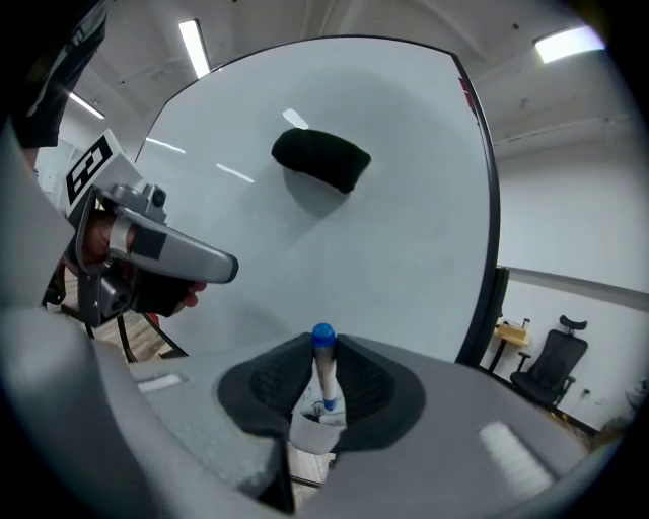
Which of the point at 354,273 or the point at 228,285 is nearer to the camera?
the point at 354,273

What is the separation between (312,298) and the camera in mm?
187

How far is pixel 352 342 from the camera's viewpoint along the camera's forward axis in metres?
0.094

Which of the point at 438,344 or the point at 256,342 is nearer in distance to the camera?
the point at 438,344

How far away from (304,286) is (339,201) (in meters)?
0.115

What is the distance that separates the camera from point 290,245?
7.56 inches

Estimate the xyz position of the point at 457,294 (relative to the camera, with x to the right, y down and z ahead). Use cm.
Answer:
(17.0, 4.5, 15.7)

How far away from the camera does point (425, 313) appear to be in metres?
0.165

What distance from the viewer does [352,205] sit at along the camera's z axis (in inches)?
7.05

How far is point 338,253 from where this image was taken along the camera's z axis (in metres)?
0.182

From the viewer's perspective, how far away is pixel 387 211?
0.565ft

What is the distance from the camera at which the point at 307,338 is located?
3.92 inches

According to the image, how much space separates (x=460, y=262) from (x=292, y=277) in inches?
8.55

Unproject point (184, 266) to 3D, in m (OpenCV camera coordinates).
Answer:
(-0.097, 0.005, 0.083)

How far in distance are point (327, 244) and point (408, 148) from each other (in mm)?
174

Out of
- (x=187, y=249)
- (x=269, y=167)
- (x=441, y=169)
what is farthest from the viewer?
(x=269, y=167)

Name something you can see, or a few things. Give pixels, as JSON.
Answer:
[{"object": "marker", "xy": [322, 376]}]

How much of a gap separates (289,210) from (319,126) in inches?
5.53
